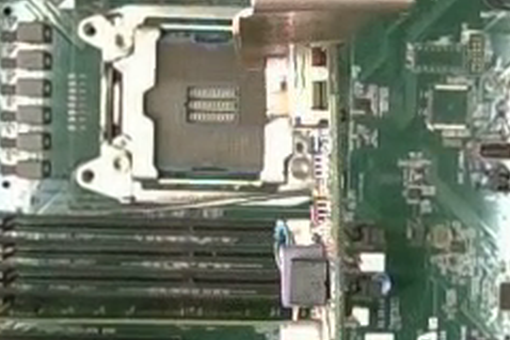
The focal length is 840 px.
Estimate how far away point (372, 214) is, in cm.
32.9
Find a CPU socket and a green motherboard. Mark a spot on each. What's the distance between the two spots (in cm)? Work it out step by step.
CPU socket: pixel (195, 122), depth ~ 32.2 cm
Green motherboard: pixel (67, 296), depth ~ 32.6 cm
Offset in the image plane ~ 8.3 cm
Depth offset = 32.6 - 32.2 = 0.4 cm
Total distance = sqrt(offset in the image plane**2 + depth offset**2) = sqrt(8.3**2 + 0.4**2) = 8.3 cm
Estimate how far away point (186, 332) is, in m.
0.330
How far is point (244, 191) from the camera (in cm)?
32.5
